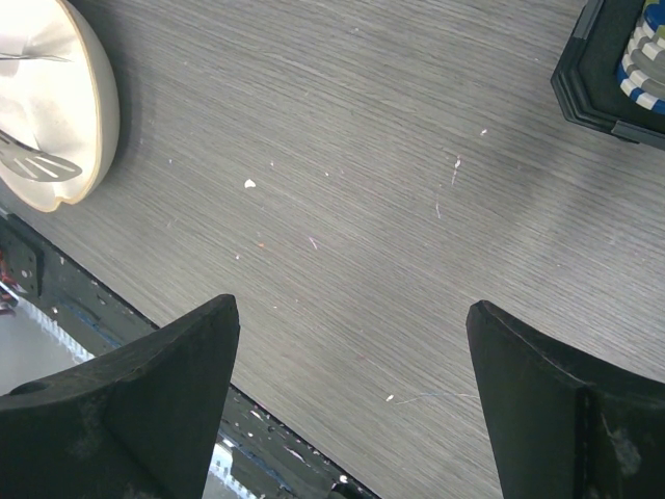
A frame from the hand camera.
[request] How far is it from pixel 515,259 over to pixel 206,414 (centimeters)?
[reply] approx. 18.9 cm
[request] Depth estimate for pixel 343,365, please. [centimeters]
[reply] approx. 33.8 cm
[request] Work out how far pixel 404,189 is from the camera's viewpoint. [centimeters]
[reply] approx. 26.9 cm
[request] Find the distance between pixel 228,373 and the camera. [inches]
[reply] approx. 5.5 in
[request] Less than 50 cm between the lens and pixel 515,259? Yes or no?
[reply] yes
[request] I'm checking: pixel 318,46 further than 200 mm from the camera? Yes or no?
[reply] yes
